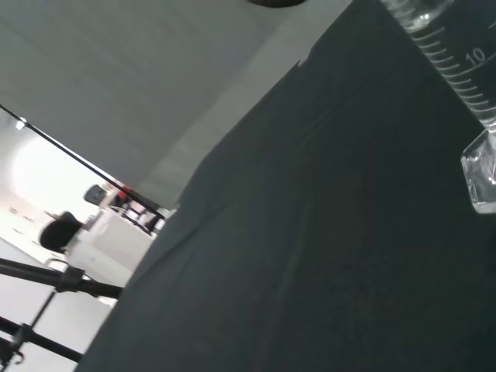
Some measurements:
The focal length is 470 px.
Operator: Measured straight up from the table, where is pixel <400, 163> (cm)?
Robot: around 0.0 centimetres
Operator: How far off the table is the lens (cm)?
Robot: around 12.3 centimetres
